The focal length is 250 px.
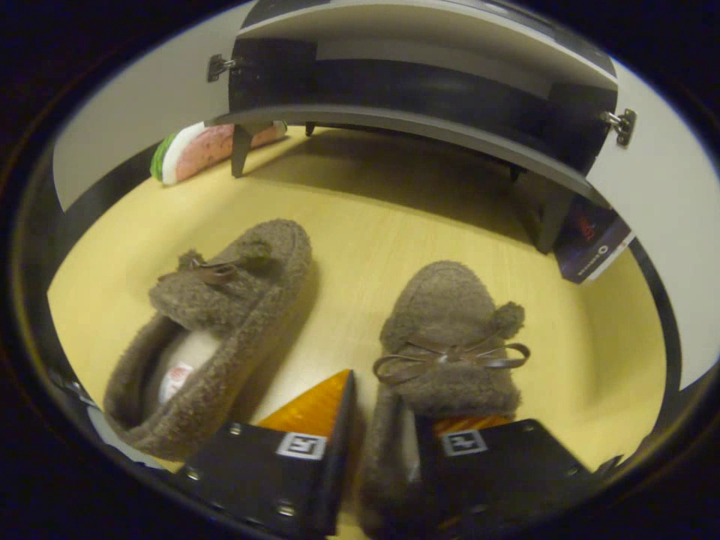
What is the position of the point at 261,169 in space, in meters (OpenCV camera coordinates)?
(-0.209, -0.237, 0.434)

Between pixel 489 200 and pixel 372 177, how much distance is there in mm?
220

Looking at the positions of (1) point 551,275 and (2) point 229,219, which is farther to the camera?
(2) point 229,219

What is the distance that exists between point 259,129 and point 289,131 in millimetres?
306

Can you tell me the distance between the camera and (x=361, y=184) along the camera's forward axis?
38.8 centimetres

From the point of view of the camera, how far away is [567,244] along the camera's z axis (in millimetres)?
268

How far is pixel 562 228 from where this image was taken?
0.870 feet

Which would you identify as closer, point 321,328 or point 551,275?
point 321,328

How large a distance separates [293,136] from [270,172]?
0.247 metres

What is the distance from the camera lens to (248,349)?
0.455ft

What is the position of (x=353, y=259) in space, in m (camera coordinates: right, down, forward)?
(-0.007, -0.014, 0.273)

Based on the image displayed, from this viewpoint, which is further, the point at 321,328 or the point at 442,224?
the point at 442,224

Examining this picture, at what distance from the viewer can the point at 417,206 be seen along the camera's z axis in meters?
0.348

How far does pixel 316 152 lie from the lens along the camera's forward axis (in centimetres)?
48.1

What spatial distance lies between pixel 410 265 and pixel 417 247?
3.6cm

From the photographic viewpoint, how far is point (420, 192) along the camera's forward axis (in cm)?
37.8

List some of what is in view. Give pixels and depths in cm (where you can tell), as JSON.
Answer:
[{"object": "dark booklet", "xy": [588, 240]}, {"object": "watermelon-patterned cushion", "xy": [198, 150], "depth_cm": 38.3}]

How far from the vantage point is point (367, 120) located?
0.228 metres
